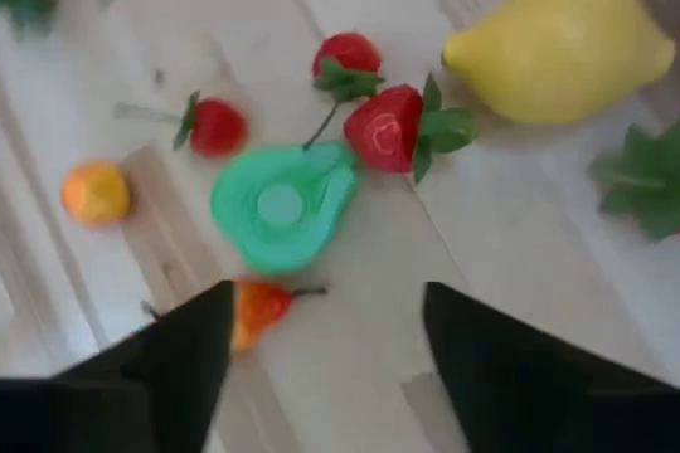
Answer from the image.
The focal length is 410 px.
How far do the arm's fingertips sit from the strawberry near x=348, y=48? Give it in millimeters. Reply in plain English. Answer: The distance from the fingertips to the strawberry near x=348, y=48 is 100mm.
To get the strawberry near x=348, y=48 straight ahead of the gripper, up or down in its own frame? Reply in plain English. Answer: For pointing at the strawberry near x=348, y=48, the required vertical shift in the gripper frame is up.
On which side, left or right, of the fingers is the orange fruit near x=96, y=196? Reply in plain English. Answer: With the gripper as reference, the orange fruit near x=96, y=196 sits to the left.
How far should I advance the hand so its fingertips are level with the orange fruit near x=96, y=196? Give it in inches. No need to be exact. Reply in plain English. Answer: In the pointing direction, the distance still to close between the jaws and the orange fruit near x=96, y=196 is 3in.
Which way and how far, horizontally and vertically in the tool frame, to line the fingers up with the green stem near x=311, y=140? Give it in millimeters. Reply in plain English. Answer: To center the green stem near x=311, y=140 on the tool axis, the gripper moves 2mm left and 30mm up.
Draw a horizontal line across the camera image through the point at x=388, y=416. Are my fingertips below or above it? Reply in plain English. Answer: The fingertips appear above the point at x=388, y=416 in the camera image.
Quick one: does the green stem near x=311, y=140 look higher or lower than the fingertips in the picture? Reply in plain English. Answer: In the picture, the green stem near x=311, y=140 appears higher than the fingertips.
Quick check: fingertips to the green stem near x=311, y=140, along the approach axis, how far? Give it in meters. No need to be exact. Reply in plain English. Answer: Ignoring sideways offset, the green stem near x=311, y=140 is ahead of the fingertips along the tool axis by 0.08m.
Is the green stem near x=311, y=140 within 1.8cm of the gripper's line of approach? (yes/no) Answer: no
